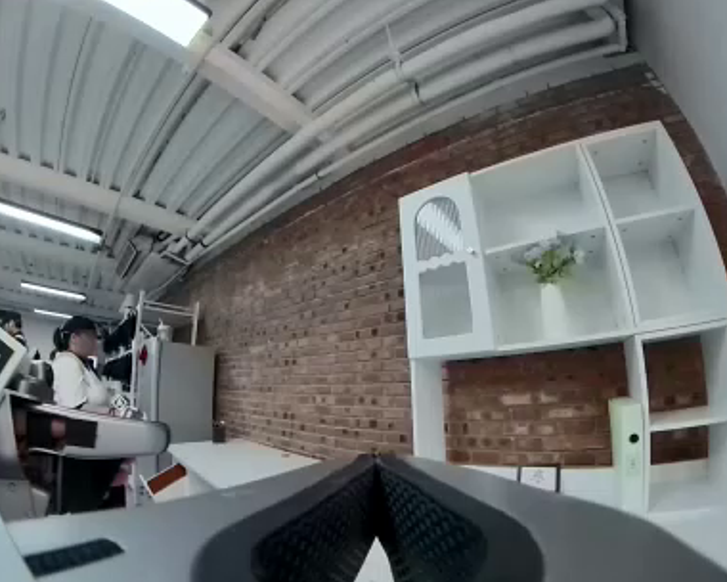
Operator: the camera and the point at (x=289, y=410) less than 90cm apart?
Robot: no
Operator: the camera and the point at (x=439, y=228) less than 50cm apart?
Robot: no
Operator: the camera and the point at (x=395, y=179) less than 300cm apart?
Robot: yes
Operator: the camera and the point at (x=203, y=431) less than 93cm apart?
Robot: no
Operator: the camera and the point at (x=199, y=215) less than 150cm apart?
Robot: no
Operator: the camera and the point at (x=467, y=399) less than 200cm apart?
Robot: yes
